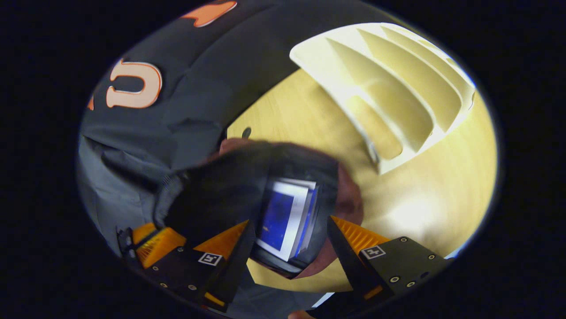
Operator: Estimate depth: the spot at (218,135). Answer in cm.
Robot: roughly 56.1 cm
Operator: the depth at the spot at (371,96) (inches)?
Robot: roughly 9.3 in
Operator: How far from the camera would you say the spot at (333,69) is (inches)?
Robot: roughly 8.1 in
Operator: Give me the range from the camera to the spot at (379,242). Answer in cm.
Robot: roughly 7.4 cm
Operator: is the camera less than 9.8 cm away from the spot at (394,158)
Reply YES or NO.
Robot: NO
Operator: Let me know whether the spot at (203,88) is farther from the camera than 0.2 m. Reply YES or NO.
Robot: YES
